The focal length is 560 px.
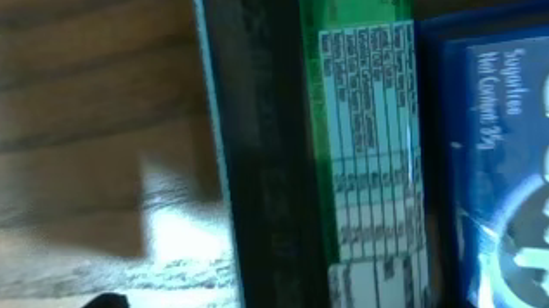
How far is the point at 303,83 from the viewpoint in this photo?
0.075 metres

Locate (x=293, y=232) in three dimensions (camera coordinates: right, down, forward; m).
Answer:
(0.003, 0.011, 0.080)

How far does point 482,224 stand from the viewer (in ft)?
0.285

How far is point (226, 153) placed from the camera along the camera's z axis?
0.257 ft

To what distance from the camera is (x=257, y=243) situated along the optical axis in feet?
0.267

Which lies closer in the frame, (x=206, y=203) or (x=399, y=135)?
(x=399, y=135)

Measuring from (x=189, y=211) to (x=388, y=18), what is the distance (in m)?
0.054

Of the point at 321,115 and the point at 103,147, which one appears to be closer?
the point at 321,115

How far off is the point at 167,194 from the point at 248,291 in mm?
30

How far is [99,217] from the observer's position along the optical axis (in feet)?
0.349

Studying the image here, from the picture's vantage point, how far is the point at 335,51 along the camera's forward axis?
2.91 inches

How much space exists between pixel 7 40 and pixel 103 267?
0.046 metres

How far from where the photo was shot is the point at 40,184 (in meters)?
0.103

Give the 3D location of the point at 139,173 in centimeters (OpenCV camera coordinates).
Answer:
(-2.5, 0.4, 10.4)

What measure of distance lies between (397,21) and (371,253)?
0.108ft

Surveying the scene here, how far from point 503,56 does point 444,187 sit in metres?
0.022

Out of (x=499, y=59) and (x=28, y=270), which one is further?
(x=28, y=270)

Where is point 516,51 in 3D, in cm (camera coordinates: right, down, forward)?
(3.4, -1.4, 7.7)

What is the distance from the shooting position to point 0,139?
0.326ft

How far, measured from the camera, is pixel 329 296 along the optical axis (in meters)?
0.083

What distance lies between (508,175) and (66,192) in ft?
0.249
